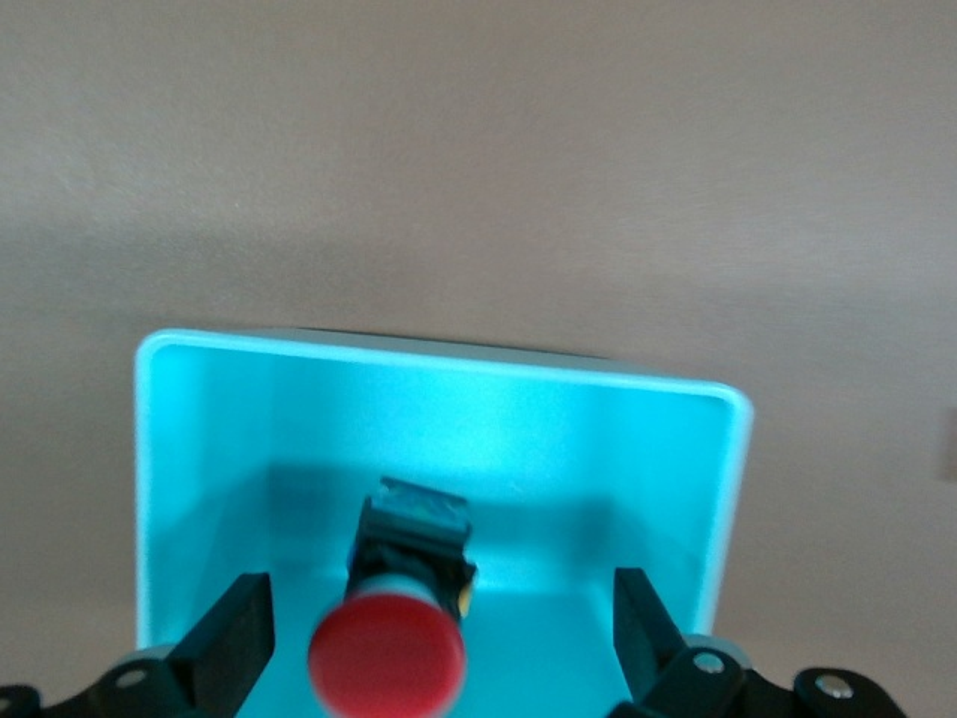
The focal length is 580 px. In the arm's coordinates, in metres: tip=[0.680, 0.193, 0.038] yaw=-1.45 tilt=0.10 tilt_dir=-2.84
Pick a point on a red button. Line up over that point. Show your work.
Red button: at (386, 655)
Where the gripper would land: (446, 584)
Offset right in the image ~ -0.014 m
Offset up in the image ~ -0.003 m
Image right, in the arm's axes = (cos(yaw), sin(yaw)) = (cos(-1.45), sin(-1.45)) = (0.121, -0.993)
Image up, in the arm's axes = (-sin(yaw), cos(yaw)) = (0.993, 0.121)
Move = offset right * image right + offset up * image up = -0.014 * (0.121, -0.993) + (-0.003) * (0.993, 0.121) = (-0.005, 0.014) m
Goal = tip + move = (0.680, 0.193) + (-0.005, 0.014) = (0.675, 0.207) m
Length of the move = sqrt((-0.005)**2 + 0.014**2) = 0.015 m
Lined up before the move (within 0.02 m)? 0.015 < 0.02, so yes
